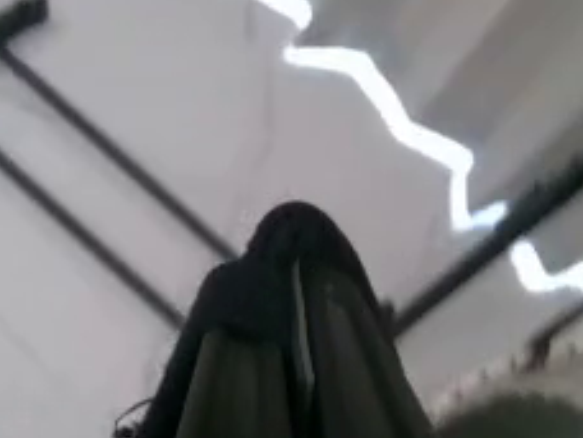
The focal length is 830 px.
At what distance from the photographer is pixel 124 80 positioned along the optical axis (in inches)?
52.41

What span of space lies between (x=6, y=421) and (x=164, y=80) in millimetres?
626

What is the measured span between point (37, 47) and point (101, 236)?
0.345 m

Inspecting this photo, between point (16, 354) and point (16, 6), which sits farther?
point (16, 6)

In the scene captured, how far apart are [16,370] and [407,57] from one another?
0.835m

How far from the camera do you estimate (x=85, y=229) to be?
3.825 ft

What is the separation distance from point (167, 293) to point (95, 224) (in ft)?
0.474

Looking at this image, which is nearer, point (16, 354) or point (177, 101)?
point (16, 354)

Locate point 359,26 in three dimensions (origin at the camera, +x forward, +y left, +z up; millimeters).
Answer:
(1467, -108, 324)

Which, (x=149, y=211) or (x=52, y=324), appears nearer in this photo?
(x=52, y=324)

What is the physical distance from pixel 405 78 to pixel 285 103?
0.212 metres

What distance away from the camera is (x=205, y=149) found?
1330 mm

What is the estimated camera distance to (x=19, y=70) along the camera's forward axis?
1.253m

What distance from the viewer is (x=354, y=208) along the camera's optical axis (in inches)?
54.57

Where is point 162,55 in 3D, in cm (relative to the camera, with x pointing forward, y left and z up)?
(139.0, 21.9, 26.9)

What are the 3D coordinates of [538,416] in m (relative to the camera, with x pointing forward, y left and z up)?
(0.967, -0.281, -0.227)

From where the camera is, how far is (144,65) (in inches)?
53.66

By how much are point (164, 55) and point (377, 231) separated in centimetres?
45.6

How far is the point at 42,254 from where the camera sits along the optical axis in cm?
111.9

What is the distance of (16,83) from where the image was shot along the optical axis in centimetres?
124.5

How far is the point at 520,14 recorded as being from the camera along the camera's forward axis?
1291mm
